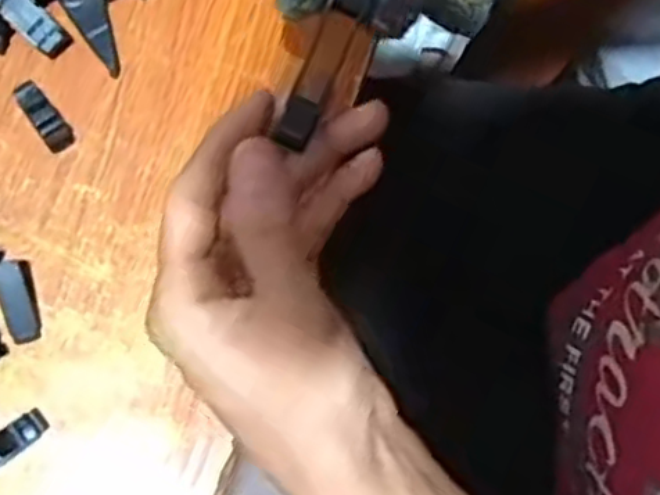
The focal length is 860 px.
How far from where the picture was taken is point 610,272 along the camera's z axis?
0.340 metres

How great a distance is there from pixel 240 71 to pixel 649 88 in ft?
0.784

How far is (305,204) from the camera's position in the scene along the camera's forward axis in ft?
0.932

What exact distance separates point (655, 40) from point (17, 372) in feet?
1.750

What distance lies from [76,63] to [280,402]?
16.7 centimetres

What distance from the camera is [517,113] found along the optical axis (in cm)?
43.8

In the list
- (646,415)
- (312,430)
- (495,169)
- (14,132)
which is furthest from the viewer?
(495,169)

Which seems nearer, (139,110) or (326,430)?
(326,430)

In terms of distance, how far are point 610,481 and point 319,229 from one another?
0.420 ft

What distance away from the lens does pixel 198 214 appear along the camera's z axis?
26.5cm

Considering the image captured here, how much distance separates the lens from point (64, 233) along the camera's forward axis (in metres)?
0.319

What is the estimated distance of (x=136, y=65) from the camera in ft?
1.100

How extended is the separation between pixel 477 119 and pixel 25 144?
0.730 feet

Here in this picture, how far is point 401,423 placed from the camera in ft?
0.945

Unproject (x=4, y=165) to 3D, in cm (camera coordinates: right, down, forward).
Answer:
(-12.5, -3.1, 32.2)

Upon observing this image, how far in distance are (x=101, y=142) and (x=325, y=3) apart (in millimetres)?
112

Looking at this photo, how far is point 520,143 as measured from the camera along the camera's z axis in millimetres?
436

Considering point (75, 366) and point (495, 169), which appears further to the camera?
point (495, 169)

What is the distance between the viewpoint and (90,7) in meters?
0.328

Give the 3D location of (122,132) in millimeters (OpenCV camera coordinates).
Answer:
(-81, -45, 331)

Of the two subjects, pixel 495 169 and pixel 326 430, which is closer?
pixel 326 430

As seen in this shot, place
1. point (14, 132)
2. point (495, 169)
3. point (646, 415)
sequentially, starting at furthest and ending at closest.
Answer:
point (495, 169)
point (14, 132)
point (646, 415)

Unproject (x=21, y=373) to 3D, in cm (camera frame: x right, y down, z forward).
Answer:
(-11.1, 4.6, 30.7)
